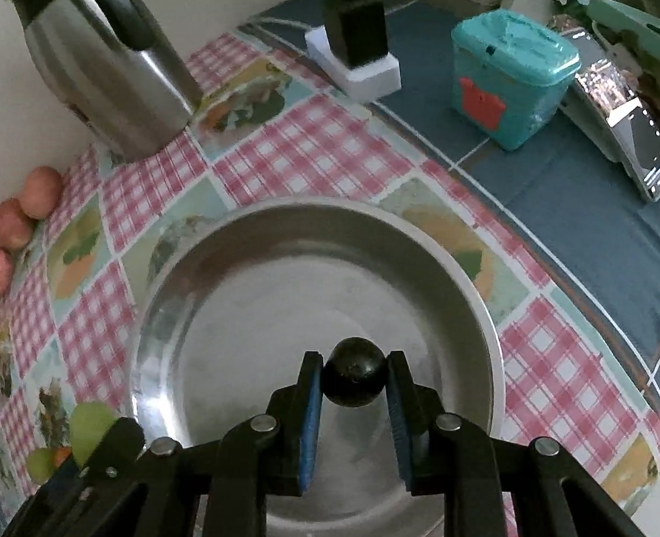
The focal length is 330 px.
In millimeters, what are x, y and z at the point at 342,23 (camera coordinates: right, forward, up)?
(6, 197, 185)

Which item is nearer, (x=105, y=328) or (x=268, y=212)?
(x=268, y=212)

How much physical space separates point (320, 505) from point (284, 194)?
0.223m

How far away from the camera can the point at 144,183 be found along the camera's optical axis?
11.58 inches

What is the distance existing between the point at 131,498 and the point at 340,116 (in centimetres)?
28.7

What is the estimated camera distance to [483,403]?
0.480ft

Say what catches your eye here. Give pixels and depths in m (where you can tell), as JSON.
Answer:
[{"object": "plug", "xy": [357, 49], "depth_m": 0.224}, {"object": "phone", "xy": [641, 145]}, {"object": "teal box", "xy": [512, 76], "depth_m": 0.156}, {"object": "small dark round fruit", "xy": [355, 378], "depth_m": 0.109}, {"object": "bowl", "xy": [224, 263], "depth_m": 0.223}]

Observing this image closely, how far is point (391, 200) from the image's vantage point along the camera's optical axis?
0.744 ft

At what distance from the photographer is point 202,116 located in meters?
0.311

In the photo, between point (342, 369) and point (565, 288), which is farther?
point (565, 288)

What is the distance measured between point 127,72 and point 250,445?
0.330 m

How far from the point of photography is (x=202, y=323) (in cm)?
22.4

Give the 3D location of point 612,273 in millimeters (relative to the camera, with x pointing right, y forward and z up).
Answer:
(203, 171, -2)

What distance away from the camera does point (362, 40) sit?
0.710 feet

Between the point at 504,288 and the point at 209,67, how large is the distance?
1.385 feet

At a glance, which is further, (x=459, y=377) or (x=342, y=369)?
(x=459, y=377)

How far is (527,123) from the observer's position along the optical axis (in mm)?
188

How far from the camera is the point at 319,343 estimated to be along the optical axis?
8.06 inches
